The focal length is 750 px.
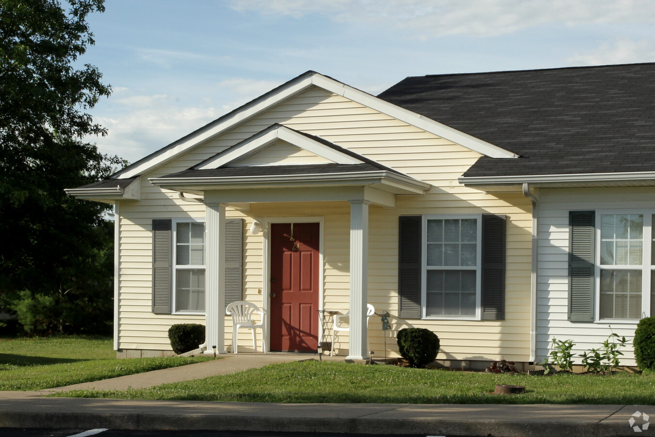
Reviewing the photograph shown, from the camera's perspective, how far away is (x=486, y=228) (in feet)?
39.4

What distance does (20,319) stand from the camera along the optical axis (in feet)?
82.0

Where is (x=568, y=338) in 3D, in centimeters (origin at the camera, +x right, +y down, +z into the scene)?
(370, 183, 1152)

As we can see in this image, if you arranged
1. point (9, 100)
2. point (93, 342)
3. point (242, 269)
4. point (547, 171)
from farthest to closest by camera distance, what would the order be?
point (93, 342) > point (9, 100) > point (242, 269) > point (547, 171)

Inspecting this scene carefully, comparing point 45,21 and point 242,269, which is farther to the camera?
point 45,21

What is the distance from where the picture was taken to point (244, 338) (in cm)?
1338

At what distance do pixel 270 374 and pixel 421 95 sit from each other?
25.1 feet

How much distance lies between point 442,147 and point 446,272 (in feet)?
6.82

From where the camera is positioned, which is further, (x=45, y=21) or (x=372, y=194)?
(x=45, y=21)

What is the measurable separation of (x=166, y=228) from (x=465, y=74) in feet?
24.0

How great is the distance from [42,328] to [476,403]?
20971 mm

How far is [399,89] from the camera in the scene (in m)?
16.0

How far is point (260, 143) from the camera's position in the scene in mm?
12414

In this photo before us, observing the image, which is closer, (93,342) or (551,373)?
(551,373)

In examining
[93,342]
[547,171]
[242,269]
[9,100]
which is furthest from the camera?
[93,342]

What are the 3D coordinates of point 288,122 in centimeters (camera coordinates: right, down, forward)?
(-70, -172, 1352)

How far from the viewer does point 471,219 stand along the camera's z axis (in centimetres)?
1215

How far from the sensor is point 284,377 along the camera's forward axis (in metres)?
9.64

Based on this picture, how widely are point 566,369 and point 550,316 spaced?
2.80 feet

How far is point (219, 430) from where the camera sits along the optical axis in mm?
6945

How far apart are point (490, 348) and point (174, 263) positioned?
5.83 meters

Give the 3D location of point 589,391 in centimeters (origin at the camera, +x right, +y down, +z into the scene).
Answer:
(302, 199, 866)

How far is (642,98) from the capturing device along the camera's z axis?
13.4 meters
